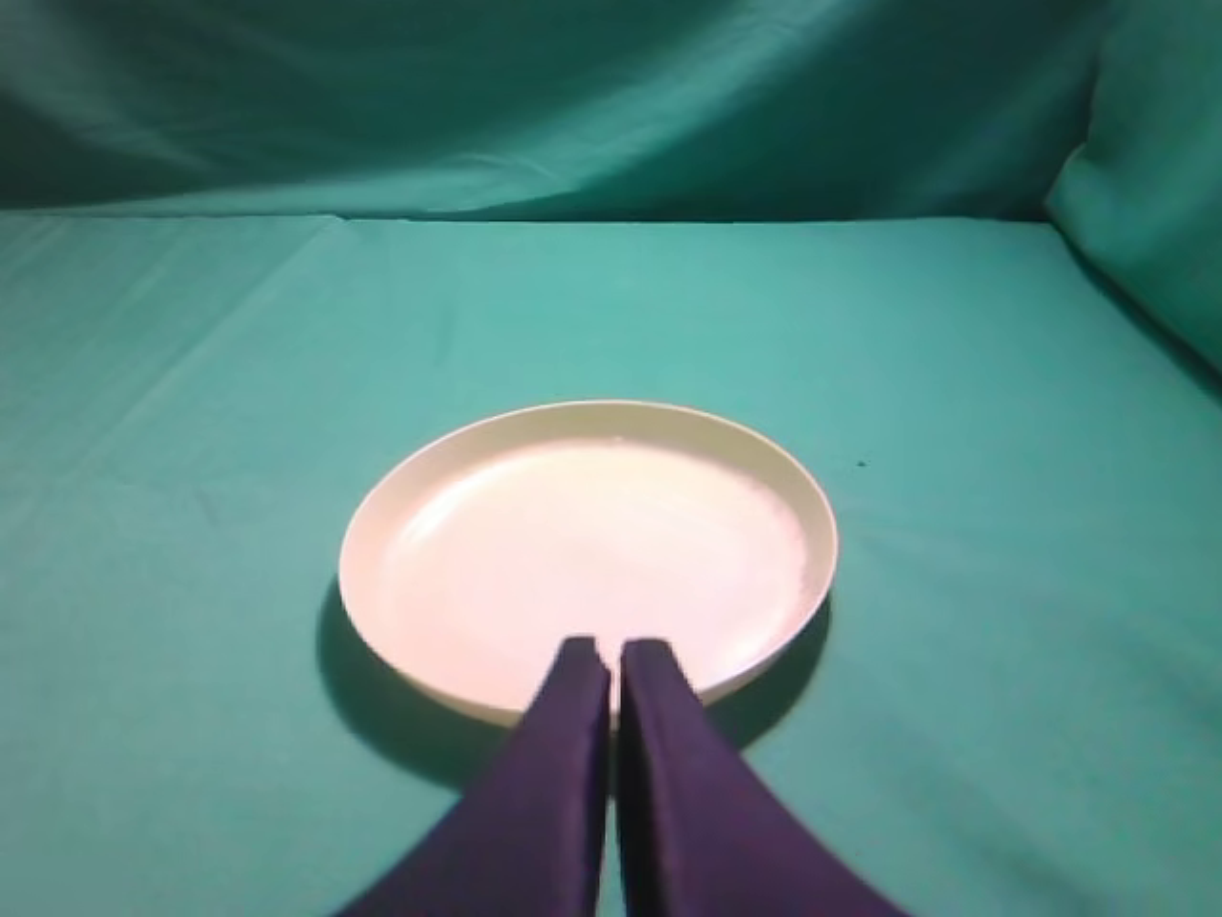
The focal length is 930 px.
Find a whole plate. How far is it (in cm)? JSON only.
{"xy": [575, 545], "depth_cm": 37.2}
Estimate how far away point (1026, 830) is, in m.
0.264
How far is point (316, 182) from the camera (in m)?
0.719
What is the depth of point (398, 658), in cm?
30.9
